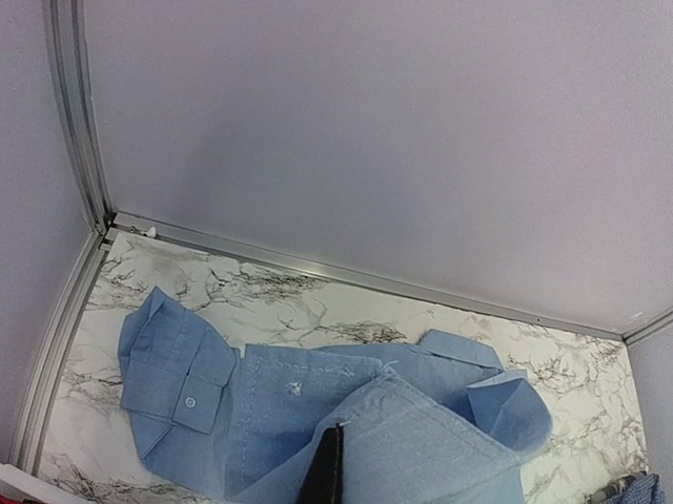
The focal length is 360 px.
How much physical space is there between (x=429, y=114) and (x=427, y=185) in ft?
0.307

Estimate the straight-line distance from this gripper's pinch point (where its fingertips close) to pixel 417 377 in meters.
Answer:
0.386

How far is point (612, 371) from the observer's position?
625 millimetres

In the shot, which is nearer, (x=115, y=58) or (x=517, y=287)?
(x=115, y=58)

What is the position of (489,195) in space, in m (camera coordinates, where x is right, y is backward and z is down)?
(0.176, -0.397, -0.076)

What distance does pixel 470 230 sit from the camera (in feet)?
1.473

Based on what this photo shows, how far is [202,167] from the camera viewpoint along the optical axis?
1.280ft

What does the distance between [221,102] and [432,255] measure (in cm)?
34.3

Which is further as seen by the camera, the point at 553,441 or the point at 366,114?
the point at 553,441

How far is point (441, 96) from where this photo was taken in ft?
0.986

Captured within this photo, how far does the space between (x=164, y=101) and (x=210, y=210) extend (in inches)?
6.69

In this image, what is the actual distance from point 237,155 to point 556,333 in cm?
65.9

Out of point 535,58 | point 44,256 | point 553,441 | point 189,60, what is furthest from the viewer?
point 553,441

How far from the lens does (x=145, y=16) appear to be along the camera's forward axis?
0.775 feet

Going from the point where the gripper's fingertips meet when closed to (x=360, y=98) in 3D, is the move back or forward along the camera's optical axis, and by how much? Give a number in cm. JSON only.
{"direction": "forward", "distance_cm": 21.8}

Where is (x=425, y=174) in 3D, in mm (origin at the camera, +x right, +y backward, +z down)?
(92, -381, -94)

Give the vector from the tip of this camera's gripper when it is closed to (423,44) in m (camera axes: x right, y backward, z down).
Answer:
(0.068, -0.168, -0.237)

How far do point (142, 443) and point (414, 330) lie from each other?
39.5cm

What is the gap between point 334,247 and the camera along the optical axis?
1.633ft

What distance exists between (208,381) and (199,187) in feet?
0.776

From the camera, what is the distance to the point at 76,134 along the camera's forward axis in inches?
12.72

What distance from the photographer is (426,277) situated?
0.544m

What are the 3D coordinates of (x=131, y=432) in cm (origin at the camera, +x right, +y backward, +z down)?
(-23.3, -31.1, 19.1)

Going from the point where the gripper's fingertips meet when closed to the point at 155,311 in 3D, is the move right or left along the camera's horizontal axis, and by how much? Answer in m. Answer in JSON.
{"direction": "left", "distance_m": 0.199}

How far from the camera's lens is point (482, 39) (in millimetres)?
249

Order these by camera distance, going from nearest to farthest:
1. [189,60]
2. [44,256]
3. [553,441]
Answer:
[189,60] → [44,256] → [553,441]

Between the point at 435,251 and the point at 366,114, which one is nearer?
the point at 366,114
